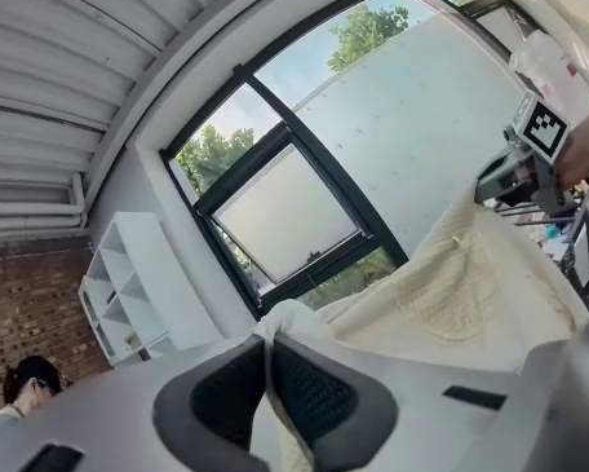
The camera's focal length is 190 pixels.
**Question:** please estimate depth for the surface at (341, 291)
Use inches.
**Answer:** 48 in, roughly.

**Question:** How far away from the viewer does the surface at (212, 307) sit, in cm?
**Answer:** 97 cm.

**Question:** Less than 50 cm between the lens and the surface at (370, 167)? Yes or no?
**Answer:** No.

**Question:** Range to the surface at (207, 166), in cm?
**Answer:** Close to 137 cm.

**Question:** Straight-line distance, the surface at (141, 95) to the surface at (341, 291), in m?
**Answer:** I'd say 1.91 m.

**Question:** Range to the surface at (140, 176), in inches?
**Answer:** The camera is 43 in from the surface at (140, 176).

